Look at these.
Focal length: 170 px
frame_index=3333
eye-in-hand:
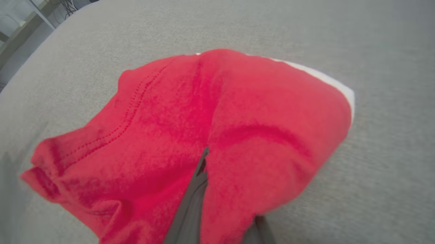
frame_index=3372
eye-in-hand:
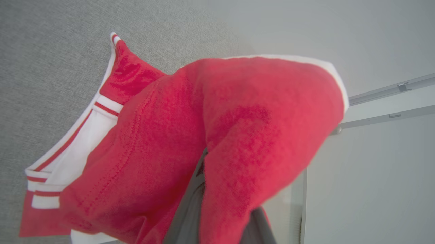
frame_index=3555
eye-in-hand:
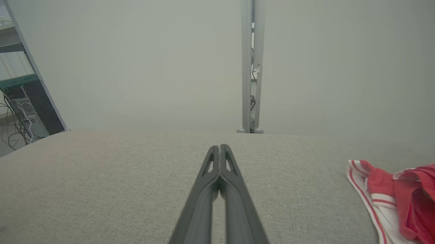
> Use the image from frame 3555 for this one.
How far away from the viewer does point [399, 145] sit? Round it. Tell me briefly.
About 34cm.
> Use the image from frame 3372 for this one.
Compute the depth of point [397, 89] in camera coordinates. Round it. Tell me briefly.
Point [397, 89] sits about 51cm away.
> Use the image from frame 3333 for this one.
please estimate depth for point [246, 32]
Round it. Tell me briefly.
Point [246, 32] sits about 19cm away.
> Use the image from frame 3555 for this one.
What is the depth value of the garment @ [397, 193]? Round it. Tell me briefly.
The garment @ [397, 193] sits about 19cm away.
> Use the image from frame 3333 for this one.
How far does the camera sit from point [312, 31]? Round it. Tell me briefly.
Its depth is about 16cm.
